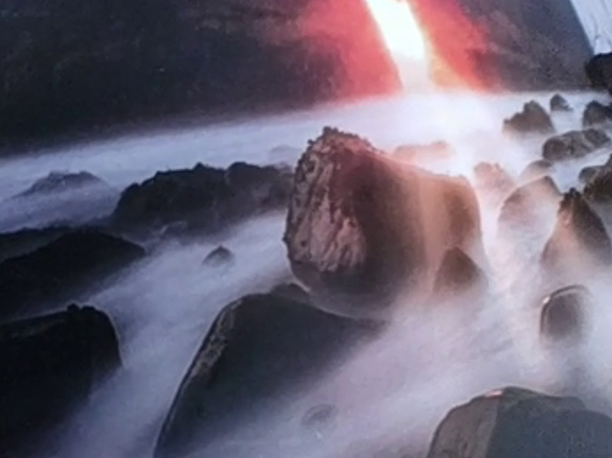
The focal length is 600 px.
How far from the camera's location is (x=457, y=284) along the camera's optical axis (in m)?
0.17

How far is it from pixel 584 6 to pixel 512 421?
23.7 cm

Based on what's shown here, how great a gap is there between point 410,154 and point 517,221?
5.3 cm

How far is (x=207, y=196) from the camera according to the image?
124 mm

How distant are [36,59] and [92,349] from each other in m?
0.06

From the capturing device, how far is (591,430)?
0.677 ft

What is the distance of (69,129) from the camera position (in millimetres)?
109

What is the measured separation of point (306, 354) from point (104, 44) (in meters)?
0.08

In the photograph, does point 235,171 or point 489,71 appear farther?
point 489,71

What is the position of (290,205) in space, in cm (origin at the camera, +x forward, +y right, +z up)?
(13.7, -0.4, 0.5)

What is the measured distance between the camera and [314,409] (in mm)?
129

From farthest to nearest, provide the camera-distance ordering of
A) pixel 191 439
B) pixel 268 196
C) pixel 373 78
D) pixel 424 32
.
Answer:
1. pixel 424 32
2. pixel 373 78
3. pixel 268 196
4. pixel 191 439

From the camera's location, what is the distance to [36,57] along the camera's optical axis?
108mm

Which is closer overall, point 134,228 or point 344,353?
point 134,228

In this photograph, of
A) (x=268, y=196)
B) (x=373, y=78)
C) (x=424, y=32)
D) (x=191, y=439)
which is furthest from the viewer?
(x=424, y=32)

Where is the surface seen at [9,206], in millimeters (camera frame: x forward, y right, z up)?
(99, -53, 5)

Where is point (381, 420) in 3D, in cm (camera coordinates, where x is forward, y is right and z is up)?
(14.1, 1.9, -4.6)

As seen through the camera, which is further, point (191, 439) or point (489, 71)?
point (489, 71)

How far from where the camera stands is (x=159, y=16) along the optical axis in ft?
0.42

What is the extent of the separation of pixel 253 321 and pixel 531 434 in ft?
0.37

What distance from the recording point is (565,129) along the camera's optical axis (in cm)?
23.1

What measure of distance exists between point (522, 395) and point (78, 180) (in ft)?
0.48

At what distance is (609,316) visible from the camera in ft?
0.75
